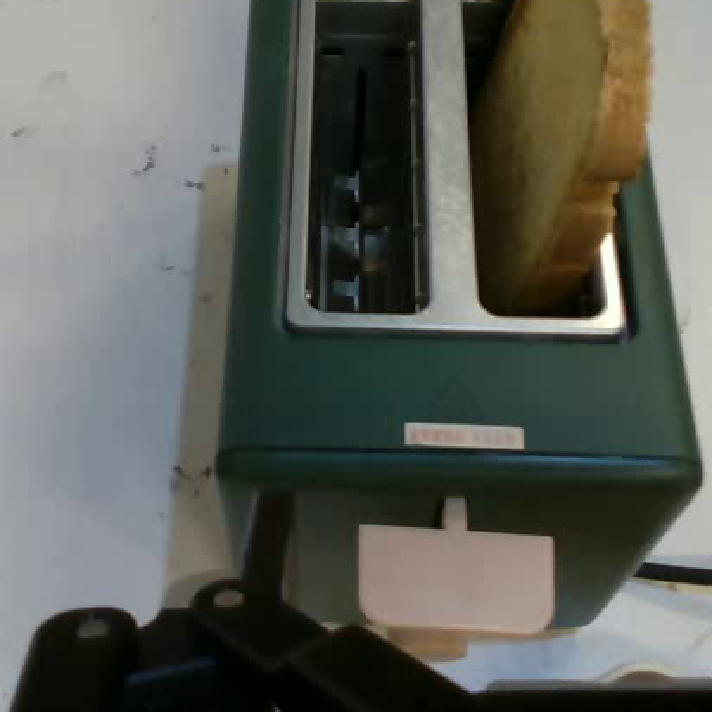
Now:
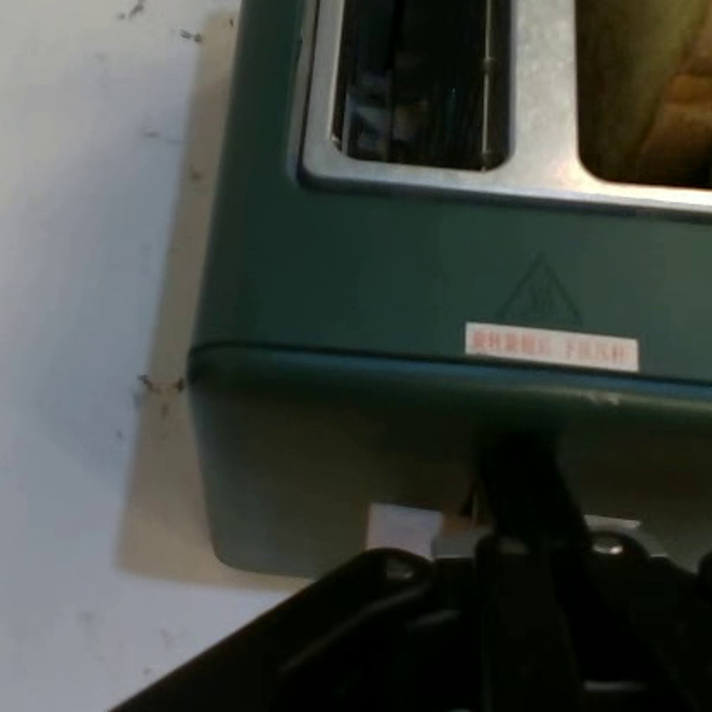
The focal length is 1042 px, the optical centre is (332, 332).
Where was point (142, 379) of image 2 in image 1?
[176, 469]
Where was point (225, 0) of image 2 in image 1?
[219, 153]
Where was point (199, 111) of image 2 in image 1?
[205, 246]
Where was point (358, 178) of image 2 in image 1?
[326, 325]
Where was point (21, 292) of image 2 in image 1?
[70, 407]
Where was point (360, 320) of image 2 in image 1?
[333, 426]
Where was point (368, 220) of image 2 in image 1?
[335, 354]
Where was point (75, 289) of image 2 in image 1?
[113, 401]
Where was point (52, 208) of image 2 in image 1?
[91, 335]
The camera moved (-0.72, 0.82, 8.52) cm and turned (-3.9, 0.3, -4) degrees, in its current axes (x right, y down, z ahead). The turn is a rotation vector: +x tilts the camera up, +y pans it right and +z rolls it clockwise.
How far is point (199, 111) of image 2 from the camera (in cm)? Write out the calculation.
Match in image 1: (205, 246)
Lens distortion: small
With the camera's turn undone = (205, 246) rotated by (3.9, -0.3, 4) degrees = (207, 165)
Parallax in y = 165 - 111 = 54 px
Pixels from centre = 165 - 332 = -167 px
Depth = (focal length * move down - pixels from centre * move ahead) / parallax = (1042 * 0.82 - (-167) * 8.52) / 54 = (854.44 - (-1422.84)) / 54 = 2277.28 / 54 = 42.2 cm
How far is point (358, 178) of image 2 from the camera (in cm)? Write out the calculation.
Match in image 1: (326, 325)
Lens distortion: small
With the camera's turn undone = (326, 325) rotated by (3.9, -0.3, 4) degrees = (324, 253)
Parallax in y = 253 - 178 = 75 px
Pixels from centre = 253 - 332 = -79 px
Depth = (focal length * move down - pixels from centre * move ahead) / parallax = (1042 * 0.82 - (-79) * 8.52) / 75 = (854.44 - (-673.08)) / 75 = 1527.52 / 75 = 20.4 cm
